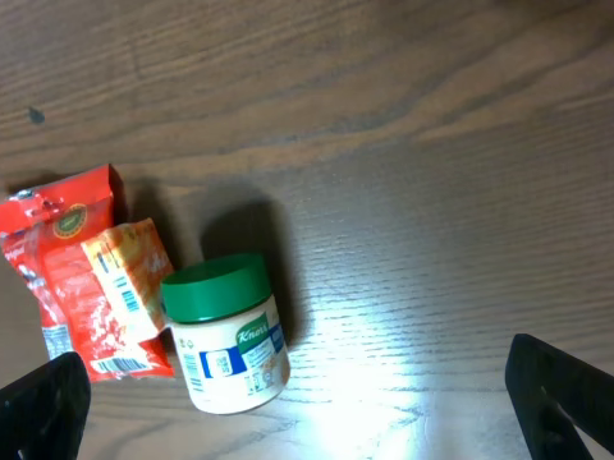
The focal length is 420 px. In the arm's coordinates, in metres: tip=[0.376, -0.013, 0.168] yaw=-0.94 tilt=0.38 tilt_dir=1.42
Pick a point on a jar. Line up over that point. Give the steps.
Jar: at (218, 294)
Going straight down, the gripper lands at: (364, 239)
Offset right in the image ≈ -0.073 m
Offset up in the image ≈ -0.024 m
Image right, in the arm's axes = (cos(yaw), sin(yaw)) = (cos(-0.94), sin(-0.94)) = (0.590, -0.808)
Image up, in the arm's axes = (-sin(yaw), cos(yaw)) = (0.808, 0.590)
Move = offset right × image right + offset up × image up = -0.073 × (0.590, -0.808) + (-0.024) × (0.808, 0.590) = (-0.062, 0.045) m
Goal = tip + move = (0.376, -0.013) + (-0.062, 0.045) = (0.314, 0.032) m
Length of the move = √((-0.062)² + 0.045²) = 0.077 m
Lined up already (within 0.02 m)? 0.077 ≥ 0.02, so no
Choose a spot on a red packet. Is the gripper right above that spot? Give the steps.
Red packet: at (55, 215)
Going straight down, the gripper lands at: (364, 239)
Offset right in the image ≈ -0.226 m
Offset up in the image ≈ 0.009 m
Image right, in the arm's axes = (cos(yaw), sin(yaw)) = (cos(-0.94), sin(-0.94)) = (0.590, -0.808)
Image up, in the arm's axes = (-sin(yaw), cos(yaw)) = (0.808, 0.590)
Move = offset right × image right + offset up × image up = -0.226 × (0.590, -0.808) + 0.009 × (0.808, 0.590) = (-0.126, 0.188) m
Goal = tip + move = (0.376, -0.013) + (-0.126, 0.188) = (0.250, 0.175) m
Length of the move = √((-0.126)² + 0.188²) = 0.226 m
Lined up (within 0.02 m)? 0.226 ≥ 0.02, so no
